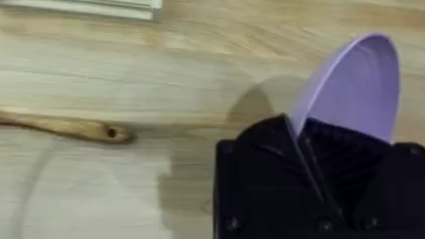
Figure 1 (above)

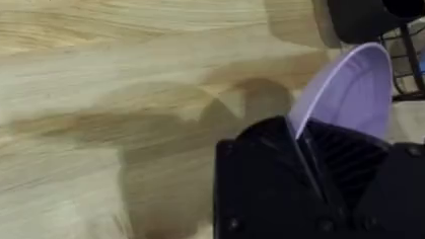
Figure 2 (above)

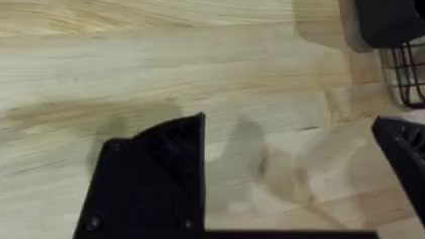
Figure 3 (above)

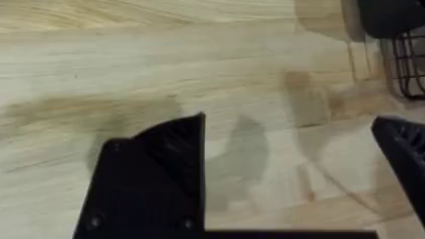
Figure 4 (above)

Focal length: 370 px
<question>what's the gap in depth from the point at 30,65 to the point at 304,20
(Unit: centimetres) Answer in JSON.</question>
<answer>{"value_cm": 10.5}</answer>
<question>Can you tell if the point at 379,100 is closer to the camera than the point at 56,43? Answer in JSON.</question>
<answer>{"value": false}</answer>
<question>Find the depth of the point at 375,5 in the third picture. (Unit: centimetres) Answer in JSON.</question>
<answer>{"value_cm": 42.6}</answer>
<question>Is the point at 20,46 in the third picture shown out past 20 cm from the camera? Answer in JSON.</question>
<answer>{"value": true}</answer>
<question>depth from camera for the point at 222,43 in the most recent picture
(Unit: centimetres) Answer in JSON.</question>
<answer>{"value_cm": 43.7}</answer>
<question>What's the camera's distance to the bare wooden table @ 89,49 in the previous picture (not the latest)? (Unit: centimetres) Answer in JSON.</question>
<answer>{"value_cm": 39.1}</answer>
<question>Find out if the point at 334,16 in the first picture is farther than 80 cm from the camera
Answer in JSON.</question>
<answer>{"value": false}</answer>
